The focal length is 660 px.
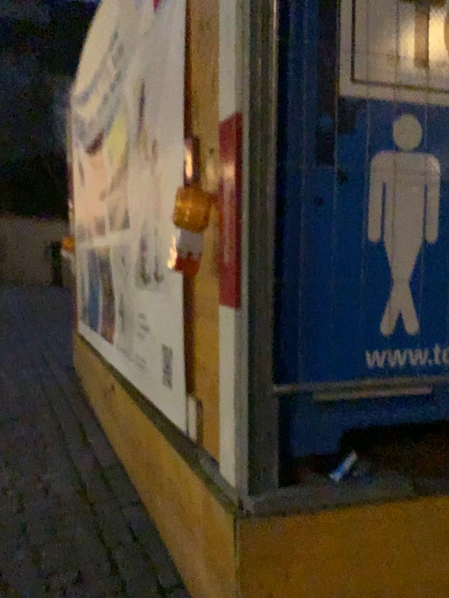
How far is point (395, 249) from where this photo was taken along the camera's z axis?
195 centimetres

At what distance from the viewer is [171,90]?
2.43m

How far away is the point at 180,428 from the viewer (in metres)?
2.28

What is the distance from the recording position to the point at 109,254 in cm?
390

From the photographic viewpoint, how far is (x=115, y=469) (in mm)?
3494

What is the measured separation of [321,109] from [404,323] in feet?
2.21

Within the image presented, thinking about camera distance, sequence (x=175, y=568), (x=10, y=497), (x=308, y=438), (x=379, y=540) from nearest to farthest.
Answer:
1. (x=379, y=540)
2. (x=308, y=438)
3. (x=175, y=568)
4. (x=10, y=497)

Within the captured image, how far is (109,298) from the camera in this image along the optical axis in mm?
3924

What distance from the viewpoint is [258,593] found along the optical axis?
172 cm

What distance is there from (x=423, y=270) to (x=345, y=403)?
18.4 inches

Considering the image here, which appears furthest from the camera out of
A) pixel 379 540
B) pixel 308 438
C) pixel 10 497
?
pixel 10 497

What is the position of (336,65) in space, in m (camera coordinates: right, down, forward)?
(0.31, -0.64, 1.84)

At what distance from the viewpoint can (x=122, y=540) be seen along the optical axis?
268cm

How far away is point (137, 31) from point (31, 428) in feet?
8.78

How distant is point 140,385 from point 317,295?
1.36 metres

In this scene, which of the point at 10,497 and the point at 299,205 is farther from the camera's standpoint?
the point at 10,497

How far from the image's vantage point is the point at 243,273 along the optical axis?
5.76 ft

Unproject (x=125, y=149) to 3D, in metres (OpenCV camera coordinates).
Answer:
(-0.49, -0.74, 3.33)

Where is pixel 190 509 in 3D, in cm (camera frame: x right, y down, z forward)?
(-11, 69, 213)

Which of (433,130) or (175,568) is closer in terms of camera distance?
(433,130)

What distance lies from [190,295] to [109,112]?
6.54ft

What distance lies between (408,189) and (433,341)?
468 mm

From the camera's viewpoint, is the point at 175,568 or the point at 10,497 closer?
the point at 175,568
